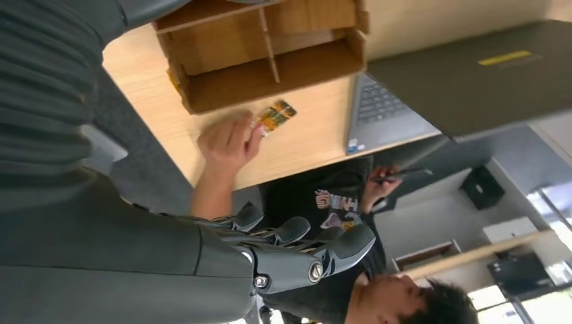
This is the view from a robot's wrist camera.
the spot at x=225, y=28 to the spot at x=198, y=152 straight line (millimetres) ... 277
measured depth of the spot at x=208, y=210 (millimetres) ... 572
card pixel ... x=275, y=114
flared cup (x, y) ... no flared cup visible
